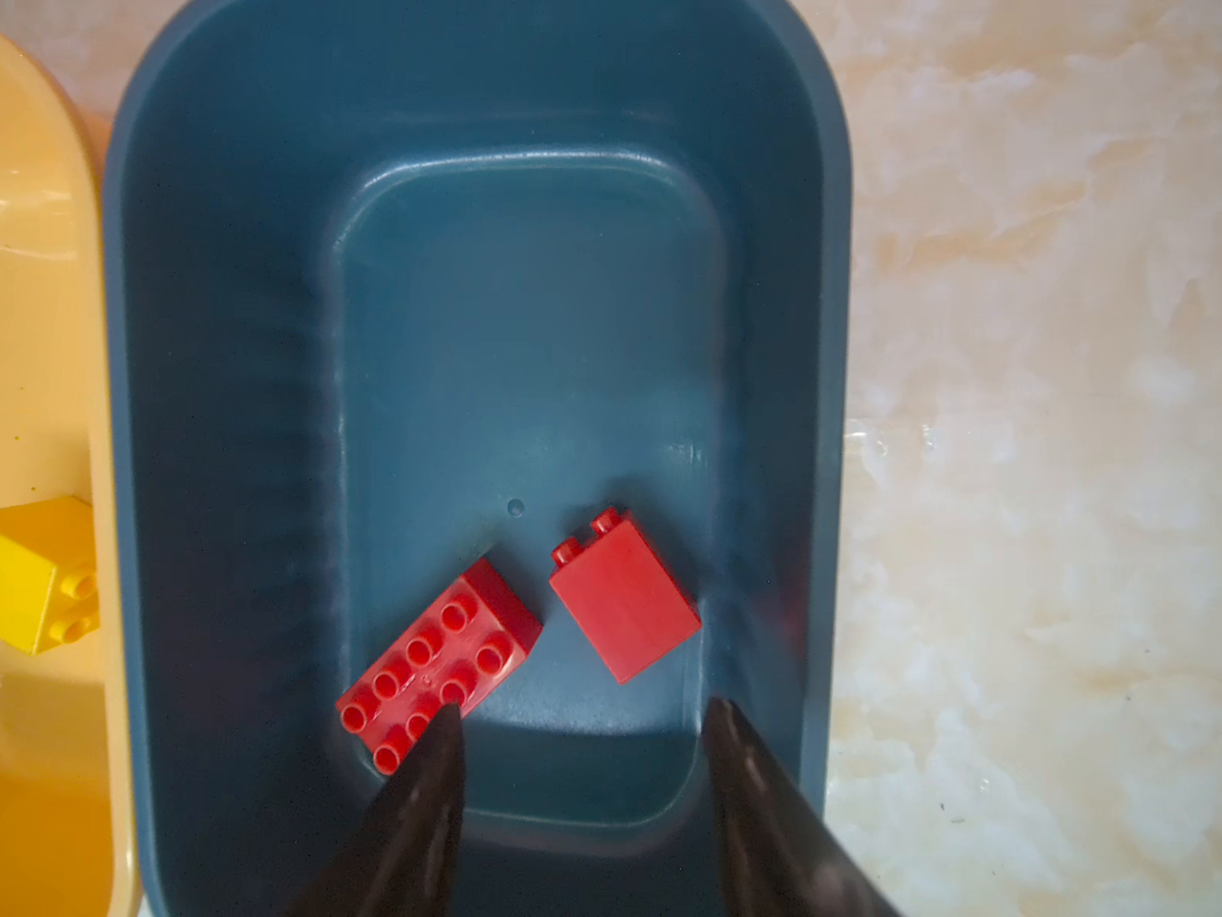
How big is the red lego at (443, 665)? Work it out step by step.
Real span ≈ 6.7 cm
Edge pixels: (363, 742), (515, 596)
Span in pixels = √((515 - 363)² + (742 - 596)²) = 211 px
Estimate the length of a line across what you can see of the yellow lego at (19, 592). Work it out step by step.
Real span ≈ 4.6 cm
Edge pixels: (14, 507), (23, 651)
Span in pixels = √((23 - 14)² + (651 - 507)²) = 144 px
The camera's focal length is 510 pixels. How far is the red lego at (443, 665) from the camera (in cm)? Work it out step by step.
Depth = focal length · real span / span in pixels = 510 · 6.7 / 211 = 16.2 cm
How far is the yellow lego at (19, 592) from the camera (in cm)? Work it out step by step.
Depth = focal length · real span / span in pixels = 510 · 4.6 / 144 = 16.3 cm
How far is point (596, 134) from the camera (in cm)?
15.7
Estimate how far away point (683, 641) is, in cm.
15.6
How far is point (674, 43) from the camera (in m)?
0.113
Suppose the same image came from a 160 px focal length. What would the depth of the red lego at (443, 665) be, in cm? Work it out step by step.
Depth = focal length · real span / span in pixels = 160 · 6.7 / 211 = 5.1 cm
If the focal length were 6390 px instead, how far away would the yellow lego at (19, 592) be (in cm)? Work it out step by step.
Depth = focal length · real span / span in pixels = 6390 · 4.6 / 144 = 204.1 cm
